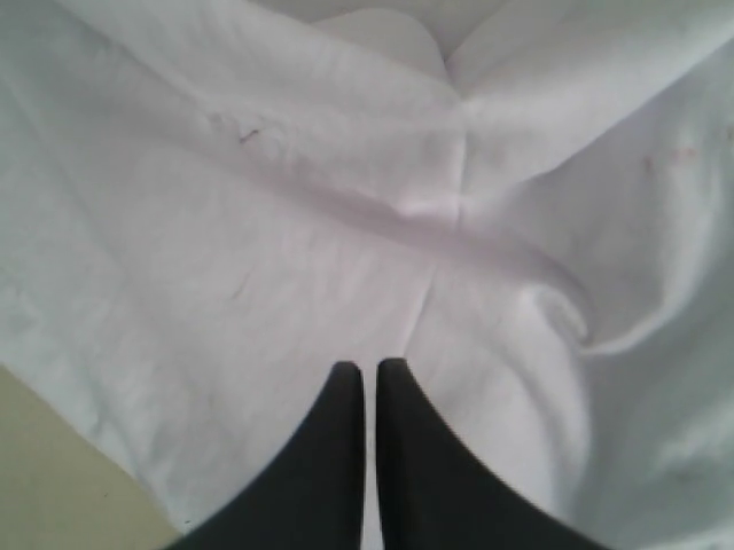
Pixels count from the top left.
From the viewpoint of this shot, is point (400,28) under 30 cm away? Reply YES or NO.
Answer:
YES
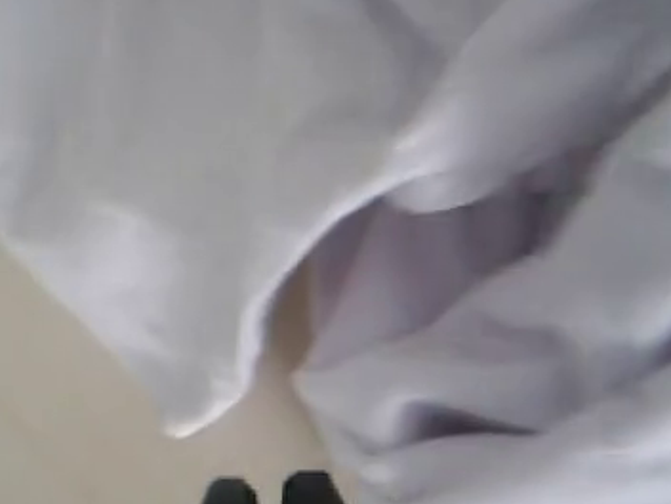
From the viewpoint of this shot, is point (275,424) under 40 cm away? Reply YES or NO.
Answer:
YES
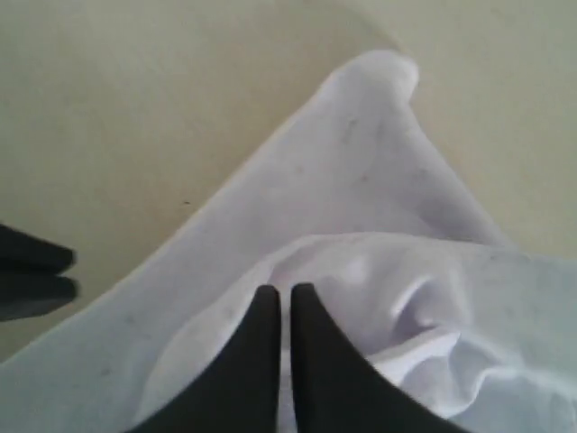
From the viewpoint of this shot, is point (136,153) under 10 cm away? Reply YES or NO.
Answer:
NO
